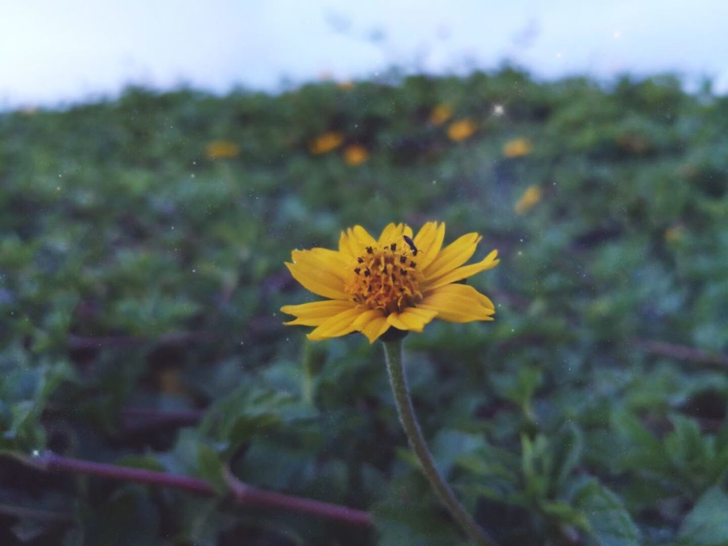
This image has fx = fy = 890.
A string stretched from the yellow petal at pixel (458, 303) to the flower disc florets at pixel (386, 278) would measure 13 mm.
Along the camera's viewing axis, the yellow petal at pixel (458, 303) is 108 mm out.
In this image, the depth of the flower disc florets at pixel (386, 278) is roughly 117 mm.
